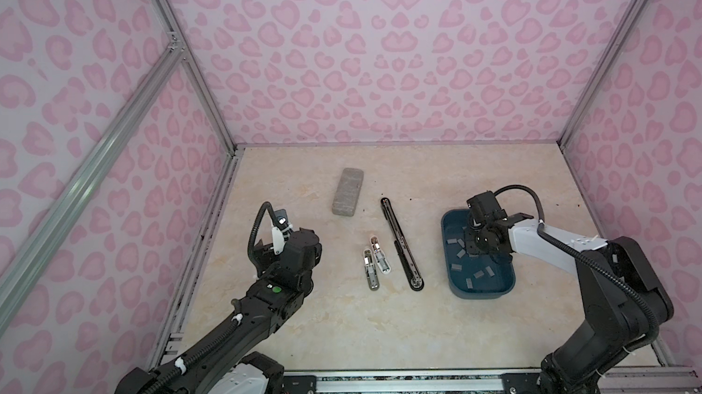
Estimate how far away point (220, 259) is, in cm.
95.6
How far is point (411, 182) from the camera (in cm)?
112.8
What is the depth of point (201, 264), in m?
0.974
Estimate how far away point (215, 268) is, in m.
0.951
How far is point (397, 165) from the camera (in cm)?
117.3
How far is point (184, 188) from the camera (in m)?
1.007
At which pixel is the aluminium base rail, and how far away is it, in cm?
(300, 392), 74.9 cm
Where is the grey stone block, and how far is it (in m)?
(346, 197), 1.051 m
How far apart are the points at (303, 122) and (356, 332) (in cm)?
69.5
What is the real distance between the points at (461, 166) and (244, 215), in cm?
71.1
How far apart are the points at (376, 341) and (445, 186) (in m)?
0.512
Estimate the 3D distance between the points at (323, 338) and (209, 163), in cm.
67.9
